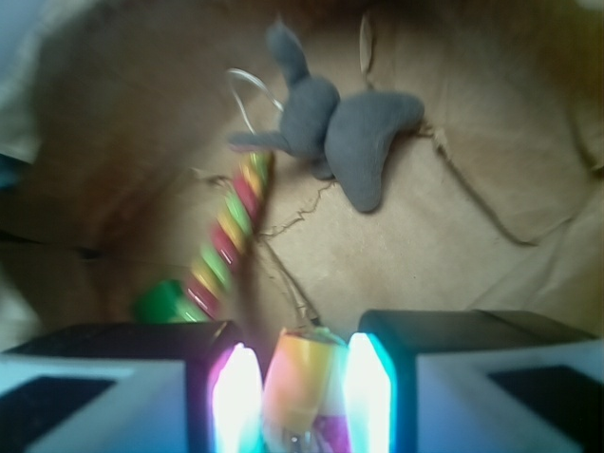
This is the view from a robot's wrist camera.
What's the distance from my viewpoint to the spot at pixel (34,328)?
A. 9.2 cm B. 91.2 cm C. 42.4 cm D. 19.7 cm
A. 9.2 cm
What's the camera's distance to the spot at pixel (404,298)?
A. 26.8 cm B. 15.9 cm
B. 15.9 cm
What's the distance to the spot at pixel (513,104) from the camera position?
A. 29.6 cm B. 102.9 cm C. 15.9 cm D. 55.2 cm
C. 15.9 cm
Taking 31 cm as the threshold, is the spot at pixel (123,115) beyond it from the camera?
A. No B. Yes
A. No
